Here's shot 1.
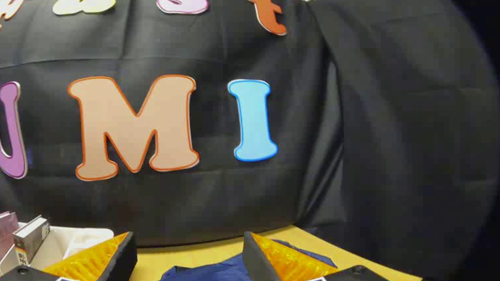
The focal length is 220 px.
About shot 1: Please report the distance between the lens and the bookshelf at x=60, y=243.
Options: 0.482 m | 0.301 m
0.301 m
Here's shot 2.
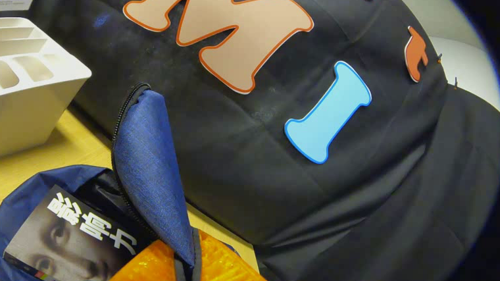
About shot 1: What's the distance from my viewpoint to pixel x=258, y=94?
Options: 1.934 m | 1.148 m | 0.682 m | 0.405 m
0.682 m
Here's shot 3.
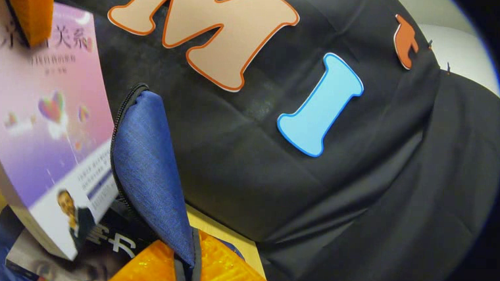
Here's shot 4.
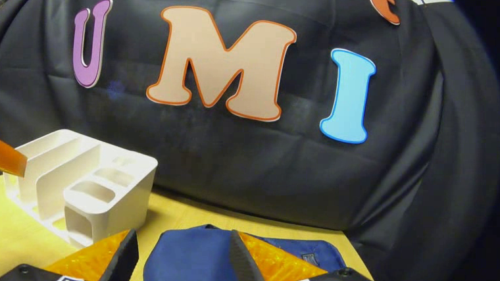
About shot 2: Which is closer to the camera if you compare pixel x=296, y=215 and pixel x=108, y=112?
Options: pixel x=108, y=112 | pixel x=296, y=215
pixel x=108, y=112
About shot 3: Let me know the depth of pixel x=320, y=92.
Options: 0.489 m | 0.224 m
0.489 m
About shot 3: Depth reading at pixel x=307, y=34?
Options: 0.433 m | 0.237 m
0.433 m
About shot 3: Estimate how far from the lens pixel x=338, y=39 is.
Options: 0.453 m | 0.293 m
0.453 m
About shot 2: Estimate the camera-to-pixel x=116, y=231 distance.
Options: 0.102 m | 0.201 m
0.201 m
